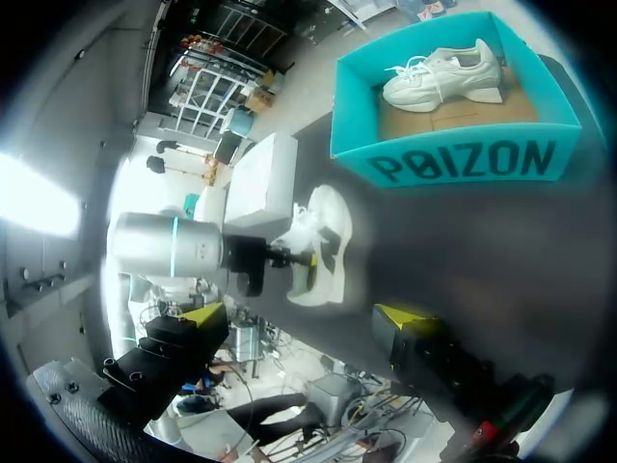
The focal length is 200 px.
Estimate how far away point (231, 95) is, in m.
3.26
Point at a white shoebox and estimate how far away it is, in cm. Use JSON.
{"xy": [260, 198], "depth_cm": 62.0}
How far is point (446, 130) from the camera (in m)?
0.17
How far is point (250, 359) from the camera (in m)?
1.92
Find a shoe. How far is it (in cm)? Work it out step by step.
Pixel: (329, 206)
Edge pixels: (314, 306), (338, 193)
Size in pixels = √((338 − 314)² + (306 − 193)²) = 116 px
Actual size ≈ 26.6 cm
Depth = focal length × actual size ÷ size in pixels = 200 × 26.6 ÷ 116 = 45.9 cm
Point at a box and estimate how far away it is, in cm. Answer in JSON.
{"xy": [260, 100], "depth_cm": 269.0}
